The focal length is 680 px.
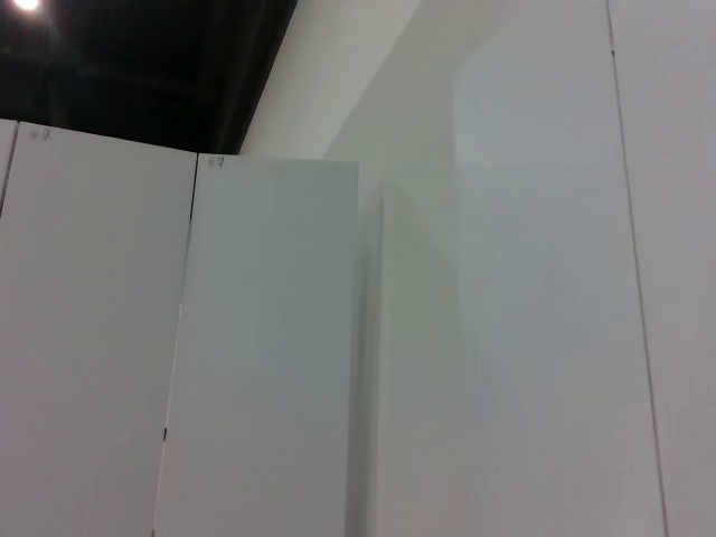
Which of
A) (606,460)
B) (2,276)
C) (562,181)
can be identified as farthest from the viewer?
(2,276)

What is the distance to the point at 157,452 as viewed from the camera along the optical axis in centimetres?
127.1

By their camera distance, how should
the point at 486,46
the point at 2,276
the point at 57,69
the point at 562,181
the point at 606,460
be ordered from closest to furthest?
1. the point at 606,460
2. the point at 562,181
3. the point at 486,46
4. the point at 2,276
5. the point at 57,69

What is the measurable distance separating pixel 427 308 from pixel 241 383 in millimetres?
438

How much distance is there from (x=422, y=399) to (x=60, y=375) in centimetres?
69.6

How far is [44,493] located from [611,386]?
1.032 meters

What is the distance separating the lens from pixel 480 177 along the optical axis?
961 mm

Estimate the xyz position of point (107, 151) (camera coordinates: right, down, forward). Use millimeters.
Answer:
(-532, -247, 1412)

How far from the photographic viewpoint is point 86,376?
128.8 centimetres

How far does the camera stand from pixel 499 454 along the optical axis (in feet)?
2.726

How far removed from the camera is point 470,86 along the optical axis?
1.032m

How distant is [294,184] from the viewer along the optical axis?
142.9cm

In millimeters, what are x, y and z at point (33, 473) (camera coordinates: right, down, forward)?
(-598, 365, 1230)

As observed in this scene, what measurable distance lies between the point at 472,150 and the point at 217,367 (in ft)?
2.147

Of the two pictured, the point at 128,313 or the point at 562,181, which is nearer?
the point at 562,181

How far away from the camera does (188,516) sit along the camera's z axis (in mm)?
1250

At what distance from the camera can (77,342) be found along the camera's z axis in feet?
4.264

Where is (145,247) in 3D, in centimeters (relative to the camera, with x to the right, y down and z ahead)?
(-44.1, -4.7, 136.6)

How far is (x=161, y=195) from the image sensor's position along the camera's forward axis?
1.403m

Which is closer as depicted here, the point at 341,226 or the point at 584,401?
the point at 584,401

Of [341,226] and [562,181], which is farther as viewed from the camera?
[341,226]

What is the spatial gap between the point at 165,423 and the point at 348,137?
762 millimetres

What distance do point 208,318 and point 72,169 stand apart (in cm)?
41.6
